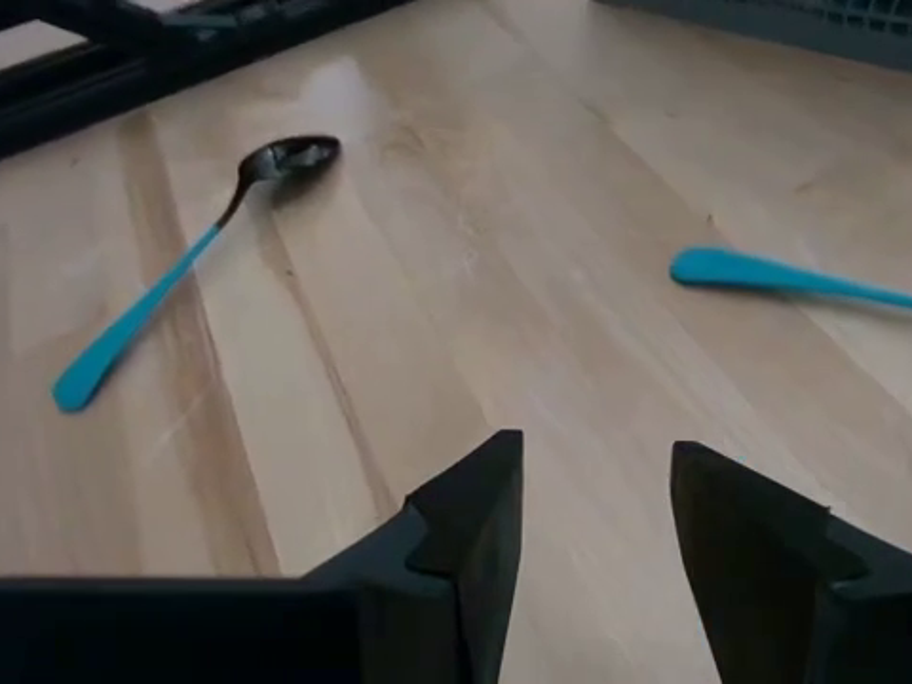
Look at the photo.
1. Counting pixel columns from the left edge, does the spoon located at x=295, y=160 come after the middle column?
No.
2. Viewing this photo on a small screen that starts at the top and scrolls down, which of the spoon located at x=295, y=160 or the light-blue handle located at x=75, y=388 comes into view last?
The light-blue handle.
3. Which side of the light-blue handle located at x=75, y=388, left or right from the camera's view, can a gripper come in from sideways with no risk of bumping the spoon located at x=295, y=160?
Left.
